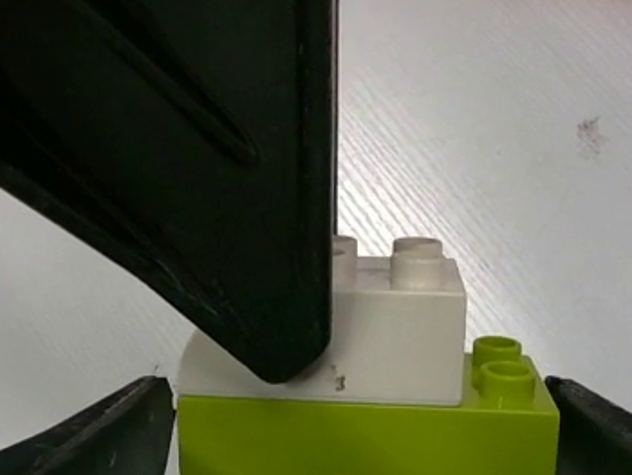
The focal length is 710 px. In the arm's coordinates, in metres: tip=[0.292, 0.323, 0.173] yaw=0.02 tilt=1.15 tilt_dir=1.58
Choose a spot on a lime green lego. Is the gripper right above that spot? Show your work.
Lime green lego: at (479, 457)
Going straight down, the gripper lands at: (351, 392)
Gap right in the picture ~ 0.021 m
Gap up in the picture ~ -0.015 m
Picture right, in the arm's axes = (cos(yaw), sin(yaw)) = (cos(0.02), sin(0.02)) = (1.000, 0.020)
Picture up, in the arm's axes = (-sin(yaw), cos(yaw)) = (-0.020, 1.000)
Move = gap right * picture right + gap up * picture up = 0.021 * (1.000, 0.020) + (-0.015) * (-0.020, 1.000) = (0.021, -0.015) m
Goal = tip + move = (0.292, 0.323) + (0.021, -0.015) = (0.313, 0.308) m
Length of the move = sqrt(0.021**2 + (-0.015)**2) = 0.026 m
Lined up (within 0.02 m)? 0.026 >= 0.02, so no
